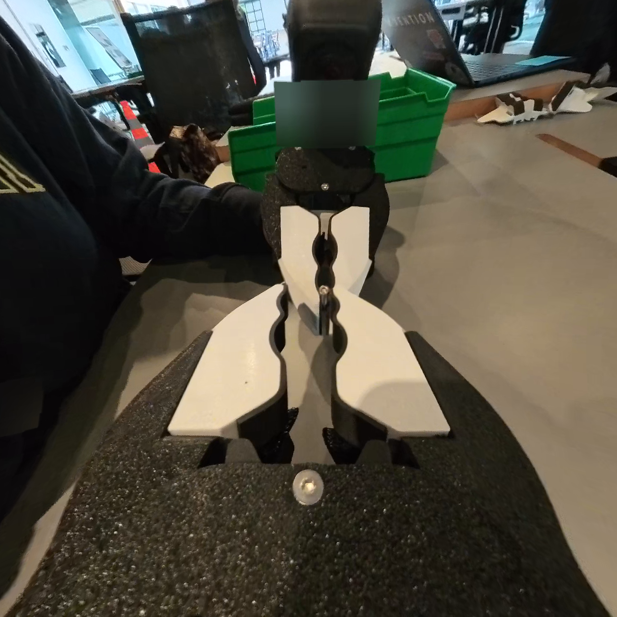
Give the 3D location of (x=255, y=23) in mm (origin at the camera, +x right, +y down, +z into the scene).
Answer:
(-747, -4032, 3659)

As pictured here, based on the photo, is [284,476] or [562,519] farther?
[562,519]

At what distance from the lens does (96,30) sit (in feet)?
10.310

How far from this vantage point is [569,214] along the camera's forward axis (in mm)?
273

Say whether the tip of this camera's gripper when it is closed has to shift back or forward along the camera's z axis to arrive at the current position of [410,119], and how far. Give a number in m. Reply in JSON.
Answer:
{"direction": "forward", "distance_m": 0.179}

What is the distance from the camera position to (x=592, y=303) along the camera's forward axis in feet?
0.649

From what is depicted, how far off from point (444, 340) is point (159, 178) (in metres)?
0.365

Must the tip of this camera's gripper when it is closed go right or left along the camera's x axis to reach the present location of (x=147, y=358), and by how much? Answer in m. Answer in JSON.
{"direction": "left", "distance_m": 0.145}

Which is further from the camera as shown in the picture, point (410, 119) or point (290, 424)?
point (410, 119)

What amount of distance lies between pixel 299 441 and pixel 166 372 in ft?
0.384

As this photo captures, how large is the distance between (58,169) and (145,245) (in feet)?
0.332

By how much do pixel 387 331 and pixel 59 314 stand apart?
25.3 centimetres

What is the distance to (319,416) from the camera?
0.175m

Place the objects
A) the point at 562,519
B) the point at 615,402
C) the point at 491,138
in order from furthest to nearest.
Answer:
1. the point at 491,138
2. the point at 615,402
3. the point at 562,519

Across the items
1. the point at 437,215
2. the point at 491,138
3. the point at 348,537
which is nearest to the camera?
the point at 348,537

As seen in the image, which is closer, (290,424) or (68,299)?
(290,424)

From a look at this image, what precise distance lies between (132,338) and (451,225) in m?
0.360

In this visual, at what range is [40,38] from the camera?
12.106 feet

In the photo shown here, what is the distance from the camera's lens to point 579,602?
39mm

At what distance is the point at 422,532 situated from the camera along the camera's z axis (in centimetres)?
4.3

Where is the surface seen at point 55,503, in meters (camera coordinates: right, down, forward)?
(-0.161, 0.124, 0.165)

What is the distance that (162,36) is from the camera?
1068 mm

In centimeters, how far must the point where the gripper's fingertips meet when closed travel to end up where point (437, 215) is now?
25.1

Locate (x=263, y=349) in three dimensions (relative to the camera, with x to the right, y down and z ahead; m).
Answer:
(-0.015, 0.014, 0.086)

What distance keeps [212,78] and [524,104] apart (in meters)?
1.252

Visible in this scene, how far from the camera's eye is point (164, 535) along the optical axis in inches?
1.67

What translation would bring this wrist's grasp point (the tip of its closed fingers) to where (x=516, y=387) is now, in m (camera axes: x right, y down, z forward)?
(0.133, 0.061, 0.024)
